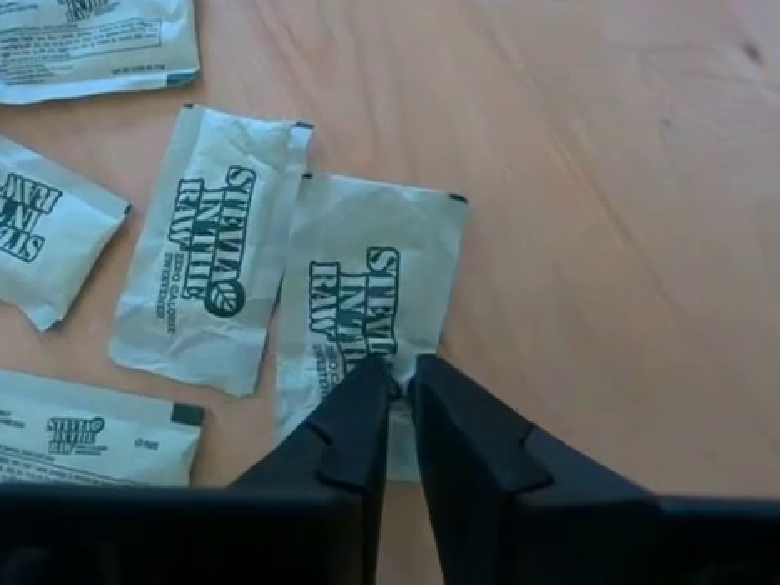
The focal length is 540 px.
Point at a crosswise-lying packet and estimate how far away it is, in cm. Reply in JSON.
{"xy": [374, 231], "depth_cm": 11.2}
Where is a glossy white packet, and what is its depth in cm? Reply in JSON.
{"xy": [70, 40], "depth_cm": 12.6}
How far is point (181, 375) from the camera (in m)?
0.111
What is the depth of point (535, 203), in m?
0.110
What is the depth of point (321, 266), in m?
0.112
